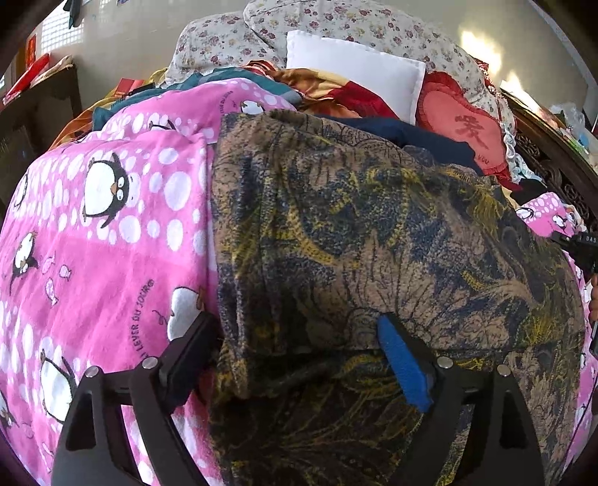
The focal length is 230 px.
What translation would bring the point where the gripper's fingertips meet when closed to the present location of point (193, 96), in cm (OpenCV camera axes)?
(-11.5, -20.7, 6.4)

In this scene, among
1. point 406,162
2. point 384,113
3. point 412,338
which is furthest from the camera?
point 384,113

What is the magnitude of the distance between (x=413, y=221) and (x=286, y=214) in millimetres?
62

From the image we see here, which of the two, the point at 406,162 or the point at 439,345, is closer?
the point at 439,345

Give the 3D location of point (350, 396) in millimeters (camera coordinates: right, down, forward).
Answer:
(25, 68, 91)

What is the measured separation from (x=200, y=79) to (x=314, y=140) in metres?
0.496

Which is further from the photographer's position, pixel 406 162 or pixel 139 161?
pixel 406 162

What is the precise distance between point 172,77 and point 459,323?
0.916 metres

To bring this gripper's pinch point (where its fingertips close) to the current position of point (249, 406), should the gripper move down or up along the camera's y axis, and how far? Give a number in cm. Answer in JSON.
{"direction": "down", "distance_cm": 2.8}

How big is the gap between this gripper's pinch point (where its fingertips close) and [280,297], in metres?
0.044

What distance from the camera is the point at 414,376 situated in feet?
0.217

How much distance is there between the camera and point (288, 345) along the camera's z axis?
0.091 meters

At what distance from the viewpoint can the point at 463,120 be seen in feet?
1.564

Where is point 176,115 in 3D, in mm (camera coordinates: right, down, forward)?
(-127, -143, 187)

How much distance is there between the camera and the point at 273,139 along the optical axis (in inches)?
4.00

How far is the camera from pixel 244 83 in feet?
0.770

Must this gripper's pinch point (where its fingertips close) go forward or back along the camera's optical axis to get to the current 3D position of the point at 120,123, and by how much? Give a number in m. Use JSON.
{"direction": "forward", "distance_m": 0.054}

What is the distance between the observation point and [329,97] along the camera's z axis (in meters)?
0.403

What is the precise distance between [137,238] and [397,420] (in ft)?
0.569

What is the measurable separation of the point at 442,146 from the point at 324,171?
0.835 feet

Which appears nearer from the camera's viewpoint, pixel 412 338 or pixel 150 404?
pixel 150 404

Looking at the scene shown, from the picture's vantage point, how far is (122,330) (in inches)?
3.56

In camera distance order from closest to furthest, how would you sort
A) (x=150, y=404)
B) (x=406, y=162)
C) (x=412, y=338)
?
(x=150, y=404)
(x=412, y=338)
(x=406, y=162)

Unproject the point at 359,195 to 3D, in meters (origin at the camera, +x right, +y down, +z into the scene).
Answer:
(0.029, -0.026, 0.102)

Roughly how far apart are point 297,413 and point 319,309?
4.9 cm

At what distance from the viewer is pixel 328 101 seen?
1.384 feet

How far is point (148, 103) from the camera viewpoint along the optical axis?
0.184m
